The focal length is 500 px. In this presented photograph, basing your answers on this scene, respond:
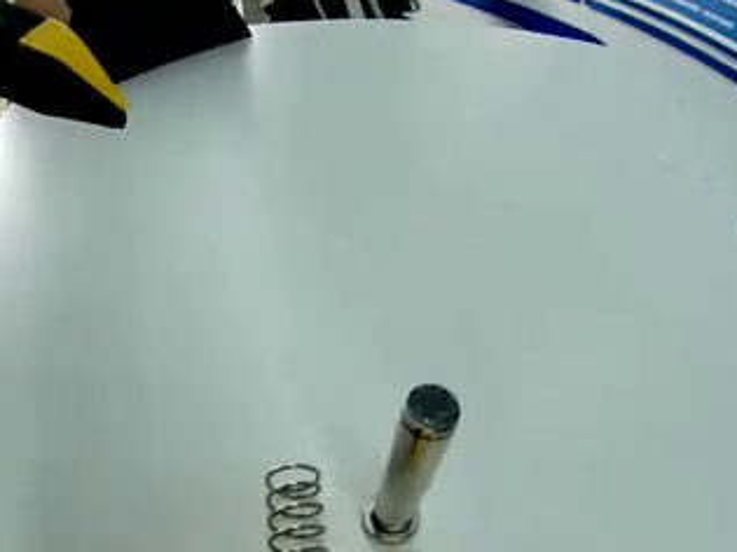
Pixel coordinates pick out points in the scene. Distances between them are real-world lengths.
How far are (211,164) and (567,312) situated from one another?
207 mm

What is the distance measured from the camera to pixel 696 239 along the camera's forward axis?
0.28 m

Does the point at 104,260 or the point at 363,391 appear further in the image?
the point at 104,260

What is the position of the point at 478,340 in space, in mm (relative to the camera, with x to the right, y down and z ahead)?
(42, 24, 186)

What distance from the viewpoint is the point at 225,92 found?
14.90 inches

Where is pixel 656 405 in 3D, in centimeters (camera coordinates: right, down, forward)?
(11.7, 4.6, 17.0)

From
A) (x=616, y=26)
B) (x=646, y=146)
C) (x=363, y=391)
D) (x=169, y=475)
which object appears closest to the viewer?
(x=169, y=475)

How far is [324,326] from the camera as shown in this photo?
18.4 centimetres

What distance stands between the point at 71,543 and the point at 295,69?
422 mm

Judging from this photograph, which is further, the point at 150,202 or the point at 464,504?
the point at 150,202

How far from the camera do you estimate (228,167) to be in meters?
0.28

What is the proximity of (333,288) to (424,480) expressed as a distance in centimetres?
10.9

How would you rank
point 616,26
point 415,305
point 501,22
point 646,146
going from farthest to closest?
point 501,22, point 616,26, point 646,146, point 415,305

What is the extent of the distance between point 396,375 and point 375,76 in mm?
337

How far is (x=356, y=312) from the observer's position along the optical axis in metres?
0.19

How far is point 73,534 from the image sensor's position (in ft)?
0.36

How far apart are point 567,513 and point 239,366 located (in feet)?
0.40

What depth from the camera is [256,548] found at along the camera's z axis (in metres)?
0.12

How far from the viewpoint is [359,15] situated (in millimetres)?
1900

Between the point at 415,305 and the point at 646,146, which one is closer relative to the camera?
the point at 415,305

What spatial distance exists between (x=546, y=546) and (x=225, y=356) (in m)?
0.12

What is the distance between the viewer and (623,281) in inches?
8.98

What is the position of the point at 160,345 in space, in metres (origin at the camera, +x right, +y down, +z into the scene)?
(-0.077, 0.024, 0.170)
